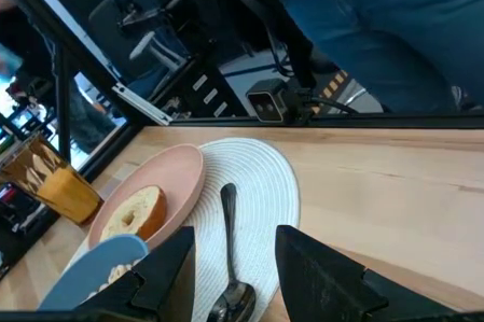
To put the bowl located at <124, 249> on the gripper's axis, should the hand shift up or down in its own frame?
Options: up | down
down
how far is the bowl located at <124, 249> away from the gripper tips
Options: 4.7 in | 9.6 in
9.6 in
